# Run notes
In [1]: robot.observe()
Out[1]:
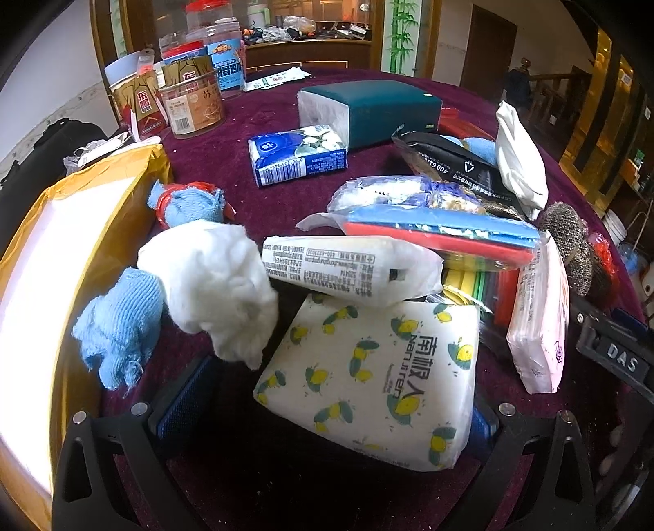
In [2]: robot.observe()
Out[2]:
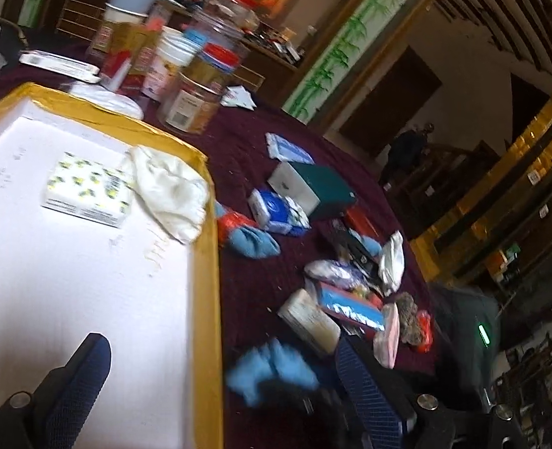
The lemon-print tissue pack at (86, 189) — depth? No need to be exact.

206 mm, roughly.

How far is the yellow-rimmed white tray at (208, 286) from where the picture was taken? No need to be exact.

Around 218 mm.

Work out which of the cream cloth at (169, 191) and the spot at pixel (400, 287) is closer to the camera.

The cream cloth at (169, 191) is closer.

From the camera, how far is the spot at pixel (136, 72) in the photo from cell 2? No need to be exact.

I'd estimate 386 mm.

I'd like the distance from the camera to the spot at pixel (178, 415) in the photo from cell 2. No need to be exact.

I'd say 164 mm.

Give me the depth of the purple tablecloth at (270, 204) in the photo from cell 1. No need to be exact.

Close to 172 mm.

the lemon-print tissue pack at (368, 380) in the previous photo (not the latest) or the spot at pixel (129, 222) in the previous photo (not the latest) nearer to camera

That's the lemon-print tissue pack at (368, 380) in the previous photo (not the latest).

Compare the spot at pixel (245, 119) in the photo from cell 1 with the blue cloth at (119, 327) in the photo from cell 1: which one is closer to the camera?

The nearer one is the blue cloth at (119, 327) in the photo from cell 1.

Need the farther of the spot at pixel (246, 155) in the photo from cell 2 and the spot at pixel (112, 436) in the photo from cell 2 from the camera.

Looks like the spot at pixel (246, 155) in the photo from cell 2.

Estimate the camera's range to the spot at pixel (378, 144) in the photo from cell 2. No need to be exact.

Close to 4916 mm.

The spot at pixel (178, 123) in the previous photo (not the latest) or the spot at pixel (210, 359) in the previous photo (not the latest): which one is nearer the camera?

The nearer one is the spot at pixel (210, 359) in the previous photo (not the latest).

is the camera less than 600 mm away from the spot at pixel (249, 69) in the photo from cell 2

No.

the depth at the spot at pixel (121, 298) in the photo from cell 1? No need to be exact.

Around 84 mm.

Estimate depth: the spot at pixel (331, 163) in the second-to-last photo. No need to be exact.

Estimated at 182 mm.

